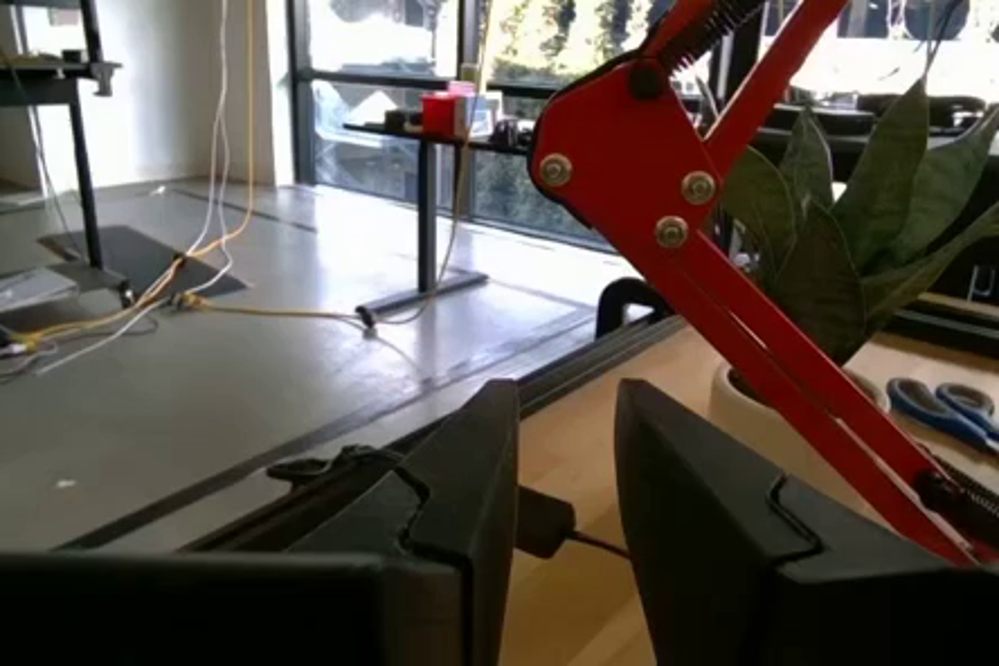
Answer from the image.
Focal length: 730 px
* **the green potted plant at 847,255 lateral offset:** right by 15.6 centimetres
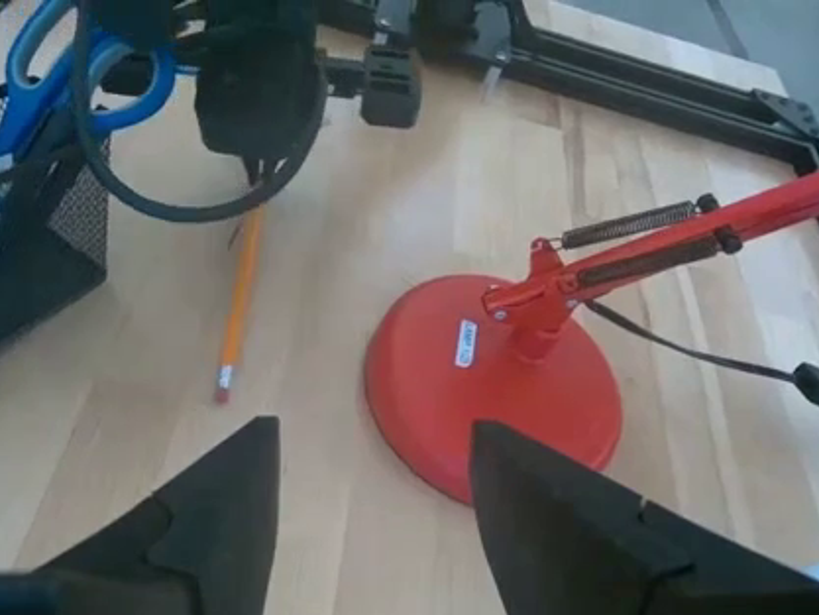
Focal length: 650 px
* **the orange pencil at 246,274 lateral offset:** left by 5.7 centimetres
